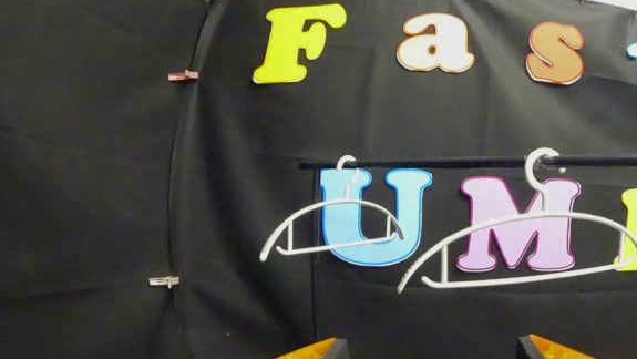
### Say which is nearer to the lens: pixel 482,180 or pixel 266,33.
1: pixel 482,180 2: pixel 266,33
1: pixel 482,180

### Please compute the straight-line distance between pixel 376,59 and pixel 259,174.
1: 113.6 cm 2: 54.1 cm
2: 54.1 cm

### How far away from the viewer does pixel 183,118 sit?
1: 228.5 cm 2: 113.6 cm
2: 113.6 cm

